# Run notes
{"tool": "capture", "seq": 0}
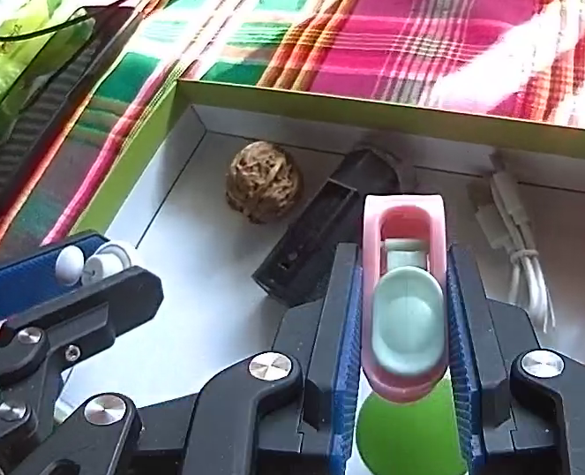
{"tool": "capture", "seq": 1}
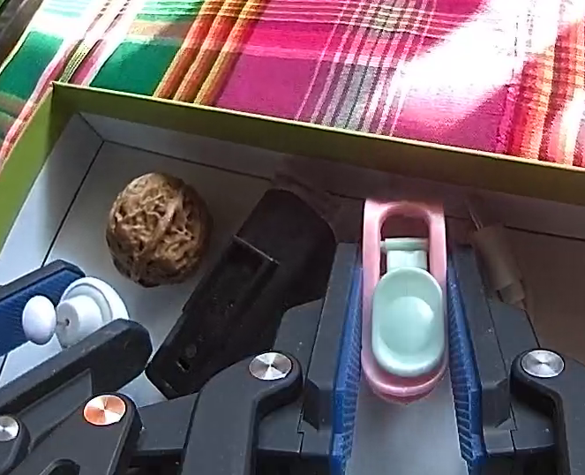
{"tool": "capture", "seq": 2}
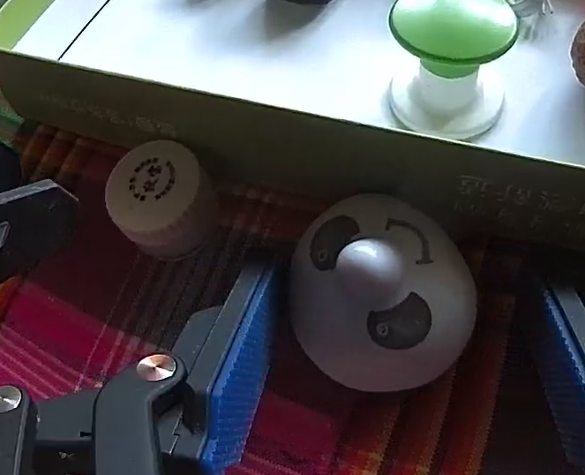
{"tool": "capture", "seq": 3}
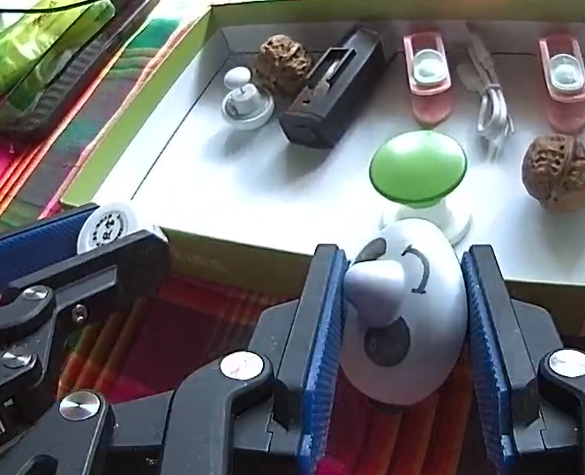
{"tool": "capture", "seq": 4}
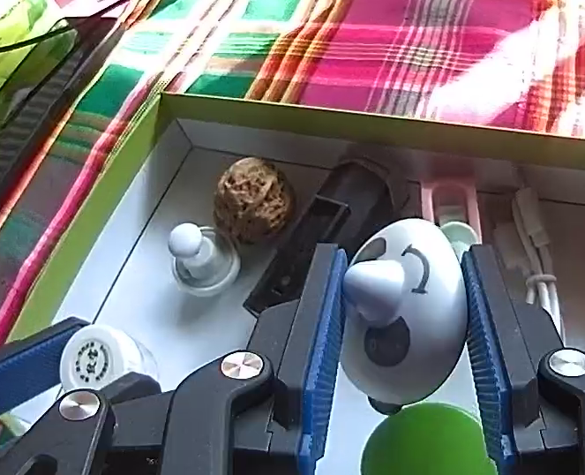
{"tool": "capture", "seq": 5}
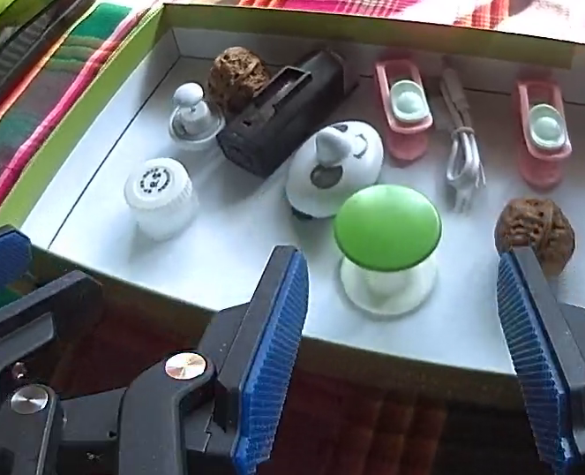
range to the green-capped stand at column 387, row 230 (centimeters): 16.4
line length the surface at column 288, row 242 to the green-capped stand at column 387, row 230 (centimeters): 5.2
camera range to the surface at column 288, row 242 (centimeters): 20.6
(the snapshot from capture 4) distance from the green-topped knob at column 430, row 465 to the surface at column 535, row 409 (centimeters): 5.4
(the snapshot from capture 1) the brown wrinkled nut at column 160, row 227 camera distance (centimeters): 14.2
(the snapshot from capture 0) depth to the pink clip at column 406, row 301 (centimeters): 11.1
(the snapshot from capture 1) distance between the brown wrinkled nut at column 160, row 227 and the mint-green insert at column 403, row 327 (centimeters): 6.8
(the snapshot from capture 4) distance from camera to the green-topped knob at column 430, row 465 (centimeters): 12.0
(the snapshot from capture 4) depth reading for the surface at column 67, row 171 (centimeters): 26.9
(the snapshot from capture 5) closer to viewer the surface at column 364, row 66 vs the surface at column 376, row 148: surface at column 376, row 148
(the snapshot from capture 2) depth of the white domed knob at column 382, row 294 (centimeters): 10.3
